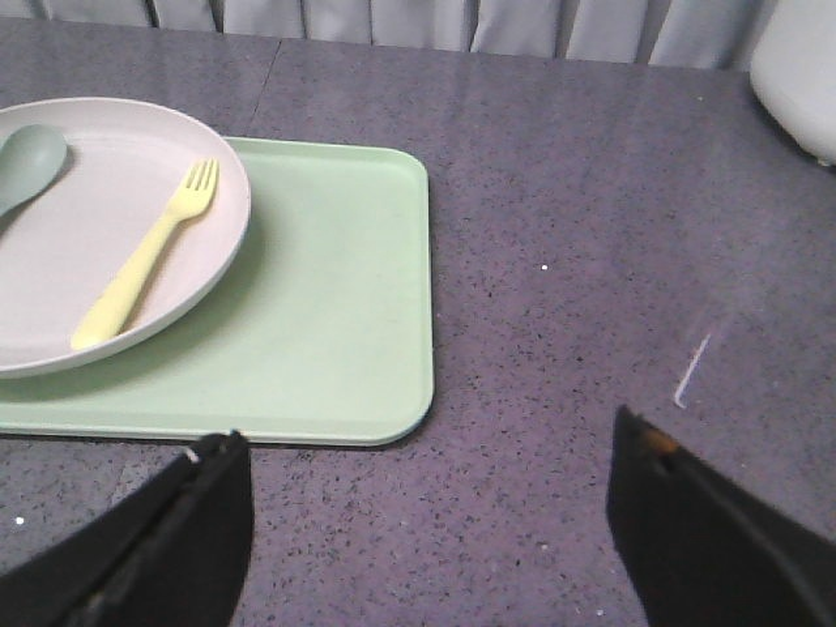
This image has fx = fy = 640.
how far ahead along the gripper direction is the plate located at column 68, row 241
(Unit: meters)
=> 0.295 m.
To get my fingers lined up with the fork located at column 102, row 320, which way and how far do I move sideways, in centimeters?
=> Left by 17.9 cm.
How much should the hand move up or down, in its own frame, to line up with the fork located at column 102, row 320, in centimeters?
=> Down by 6.8 cm.
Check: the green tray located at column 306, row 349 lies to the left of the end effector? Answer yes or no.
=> Yes.
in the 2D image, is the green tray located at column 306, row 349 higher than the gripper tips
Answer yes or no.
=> Yes.
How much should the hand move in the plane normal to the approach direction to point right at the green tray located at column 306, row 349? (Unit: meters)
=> Left by 0.065 m; down by 0.083 m.
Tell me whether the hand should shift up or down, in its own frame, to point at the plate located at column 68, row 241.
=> Down.
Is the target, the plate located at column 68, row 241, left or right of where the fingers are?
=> Left.
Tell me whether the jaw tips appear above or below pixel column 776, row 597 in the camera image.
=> Above.
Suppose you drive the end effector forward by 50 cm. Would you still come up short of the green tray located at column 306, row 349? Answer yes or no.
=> No.
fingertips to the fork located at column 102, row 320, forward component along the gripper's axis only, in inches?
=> 9.3 in.
